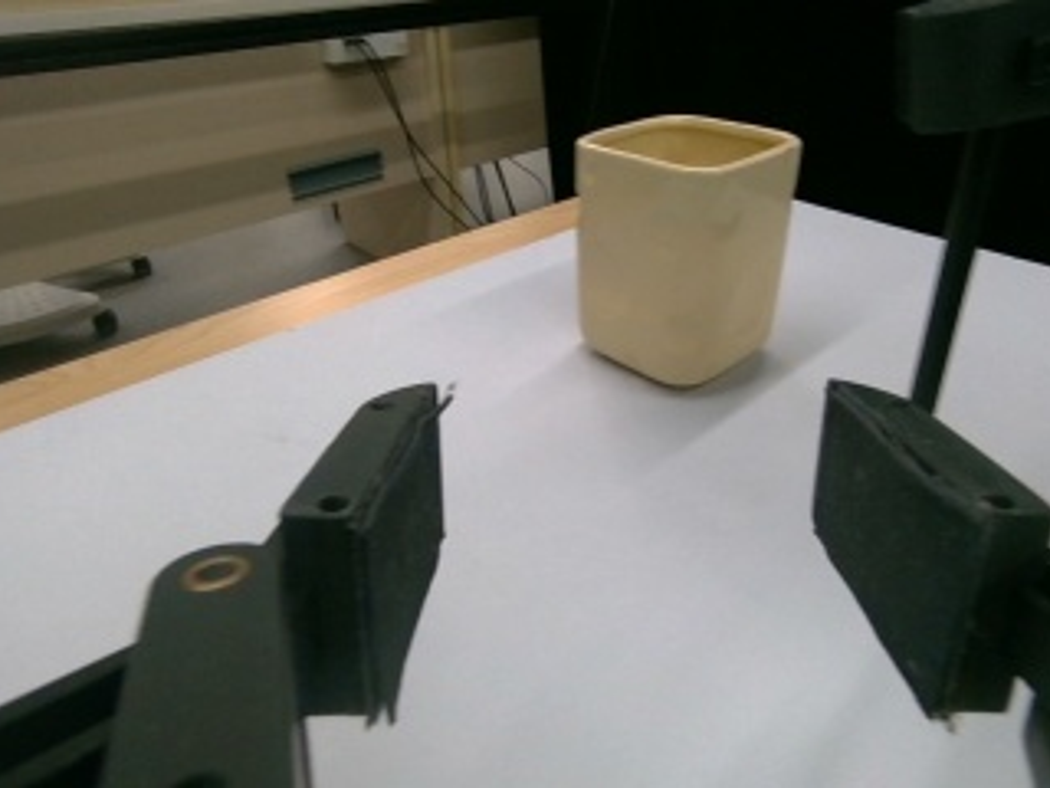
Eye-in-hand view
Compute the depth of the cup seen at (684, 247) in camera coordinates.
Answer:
30.2 centimetres
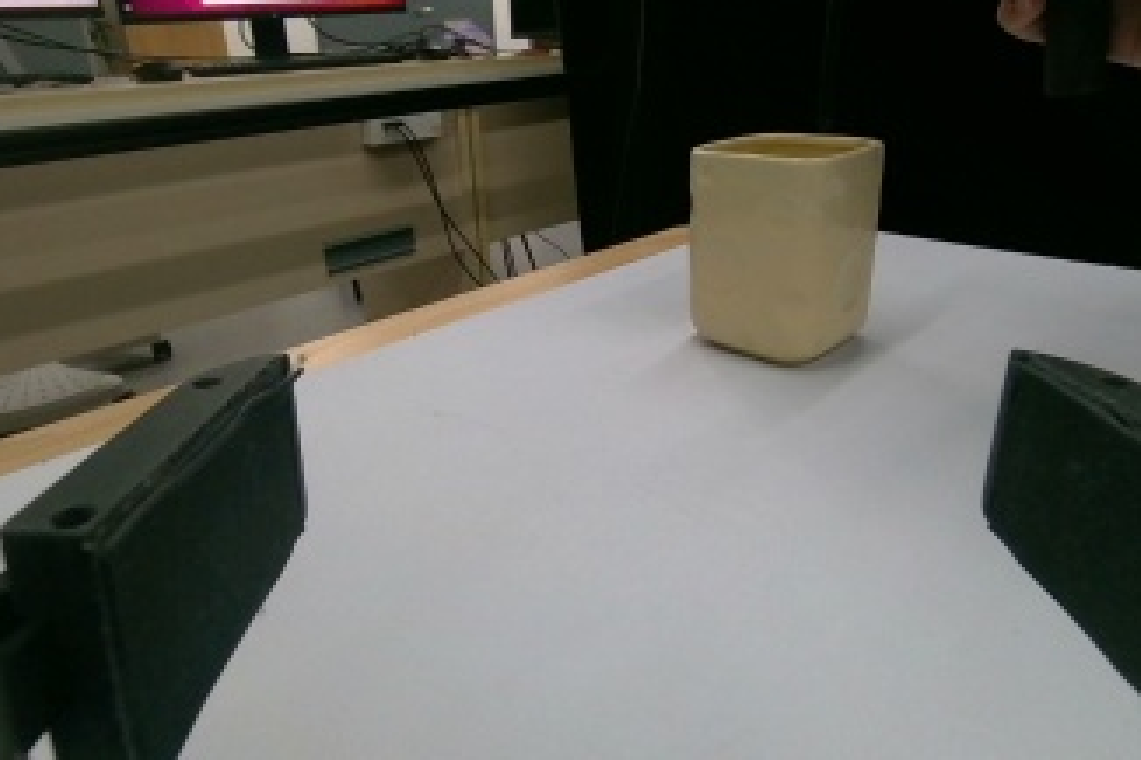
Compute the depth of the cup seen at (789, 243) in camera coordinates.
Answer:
37.5 centimetres
